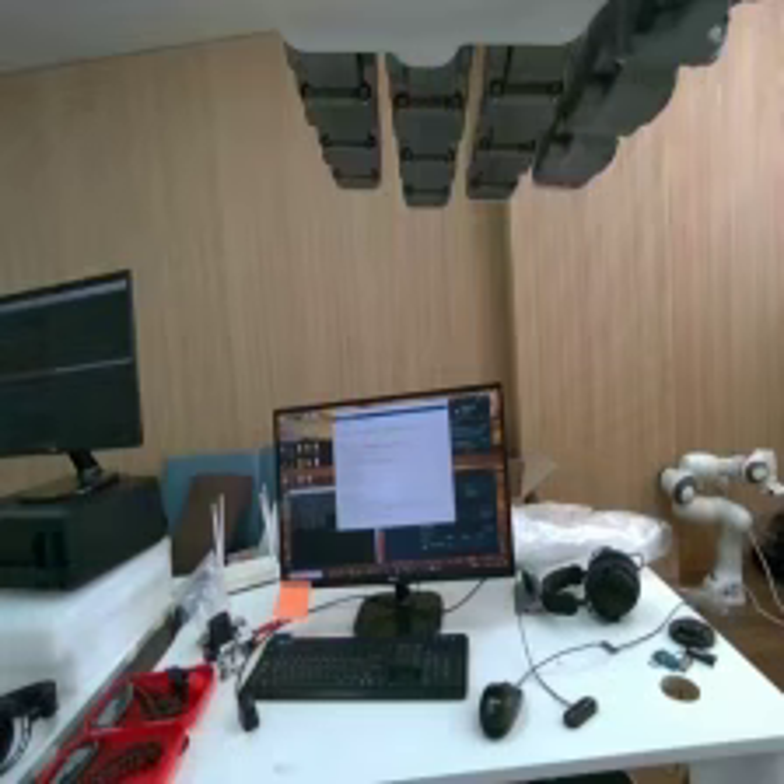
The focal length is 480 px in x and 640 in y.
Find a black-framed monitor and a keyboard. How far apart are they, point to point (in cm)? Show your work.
Black-framed monitor: pixel (400, 491), depth ≈ 109.2 cm
Keyboard: pixel (288, 666), depth ≈ 98.0 cm
Offset across the image ≈ 34.3 cm
Depth offset = 109.2 − 98.0 = 11.2 cm
Distance = √(offset across the image² + depth offset²) = √(34.3² + 11.2²) = 36.1 cm
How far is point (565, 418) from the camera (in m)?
2.610
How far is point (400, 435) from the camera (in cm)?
109.7
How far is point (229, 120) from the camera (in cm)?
278.3
